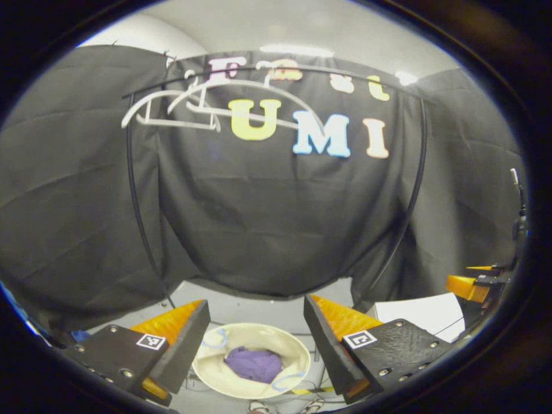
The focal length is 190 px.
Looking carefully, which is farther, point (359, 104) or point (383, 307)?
point (359, 104)

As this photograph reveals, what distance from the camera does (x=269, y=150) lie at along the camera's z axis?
1.03 meters

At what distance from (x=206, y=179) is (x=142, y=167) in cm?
43.1

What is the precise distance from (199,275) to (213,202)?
814 mm

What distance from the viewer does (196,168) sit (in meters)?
1.04

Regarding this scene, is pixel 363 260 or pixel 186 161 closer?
pixel 186 161

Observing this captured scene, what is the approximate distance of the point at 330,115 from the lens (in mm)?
960

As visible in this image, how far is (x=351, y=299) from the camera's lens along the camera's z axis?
1.22 m

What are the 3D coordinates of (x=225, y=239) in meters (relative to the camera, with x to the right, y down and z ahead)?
(-0.341, 0.251, 1.191)

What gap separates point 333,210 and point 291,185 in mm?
322

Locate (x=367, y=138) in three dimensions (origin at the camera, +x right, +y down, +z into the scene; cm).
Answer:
(58.6, -47.5, 97.3)

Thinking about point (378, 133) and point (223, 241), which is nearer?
point (378, 133)

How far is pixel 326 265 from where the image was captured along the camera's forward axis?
4.212 feet

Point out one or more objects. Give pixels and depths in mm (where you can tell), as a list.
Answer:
- white bench [426,313]
- grey floor [250,307]: 1123 mm
- round cream laundry hamper [216,376]

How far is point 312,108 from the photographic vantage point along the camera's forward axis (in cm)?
95.5

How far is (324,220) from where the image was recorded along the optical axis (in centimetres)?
114.9

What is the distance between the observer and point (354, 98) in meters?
0.90

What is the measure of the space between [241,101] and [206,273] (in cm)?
145.8
